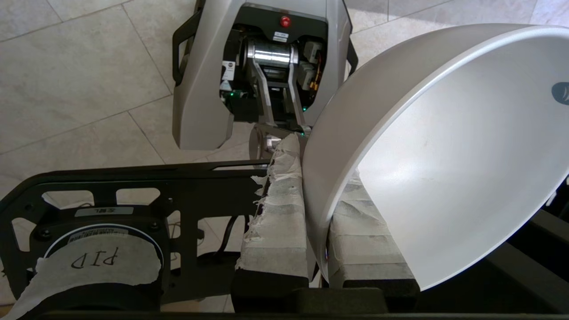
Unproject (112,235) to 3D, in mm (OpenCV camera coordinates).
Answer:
(-135, 56, 224)

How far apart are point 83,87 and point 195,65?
0.49 m

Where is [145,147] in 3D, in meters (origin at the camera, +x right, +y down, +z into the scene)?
(-0.587, -0.069, 1.213)

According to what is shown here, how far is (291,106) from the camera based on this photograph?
2.840ft

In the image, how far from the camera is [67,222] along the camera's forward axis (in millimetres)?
222

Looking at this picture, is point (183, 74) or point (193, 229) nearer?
point (193, 229)

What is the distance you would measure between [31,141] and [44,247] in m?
1.16

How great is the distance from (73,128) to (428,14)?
146.8 cm

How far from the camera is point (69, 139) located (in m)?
1.10

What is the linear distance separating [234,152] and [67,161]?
0.68 meters

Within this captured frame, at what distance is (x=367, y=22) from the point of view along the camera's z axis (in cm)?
112.2

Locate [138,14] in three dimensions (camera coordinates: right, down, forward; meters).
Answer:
(-0.464, -0.476, 0.911)

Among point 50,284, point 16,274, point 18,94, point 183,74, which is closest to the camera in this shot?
point 50,284

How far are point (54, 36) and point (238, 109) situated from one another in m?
0.61

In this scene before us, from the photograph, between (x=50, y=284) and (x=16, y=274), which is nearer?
(x=50, y=284)

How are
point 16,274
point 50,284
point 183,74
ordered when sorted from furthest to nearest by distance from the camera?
point 183,74 → point 16,274 → point 50,284

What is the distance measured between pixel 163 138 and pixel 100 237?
107.1 cm

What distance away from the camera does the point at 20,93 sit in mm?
964

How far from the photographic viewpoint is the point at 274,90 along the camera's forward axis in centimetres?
92.3

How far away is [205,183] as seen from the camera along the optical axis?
26.6 centimetres

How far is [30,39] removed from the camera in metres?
0.88

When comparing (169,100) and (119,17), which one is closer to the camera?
(119,17)

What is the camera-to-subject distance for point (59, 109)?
102.9 cm
